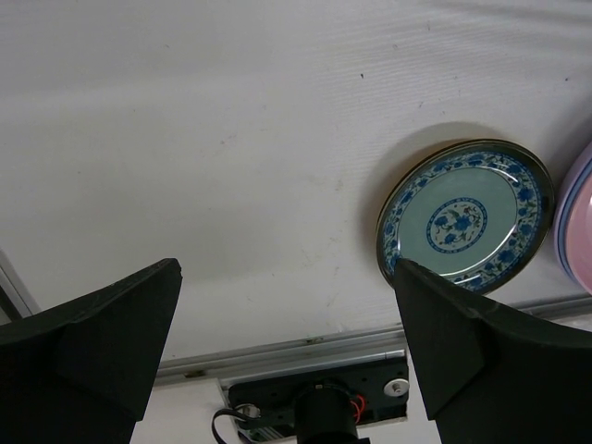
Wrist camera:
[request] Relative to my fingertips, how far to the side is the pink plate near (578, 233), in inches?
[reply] right by 9.9 in
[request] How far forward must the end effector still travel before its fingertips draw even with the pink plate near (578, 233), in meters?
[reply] 0.112 m
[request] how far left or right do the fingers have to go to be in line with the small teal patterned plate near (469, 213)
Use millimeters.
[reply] right by 151 mm
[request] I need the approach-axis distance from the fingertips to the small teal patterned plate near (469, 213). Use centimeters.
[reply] 12.0 cm
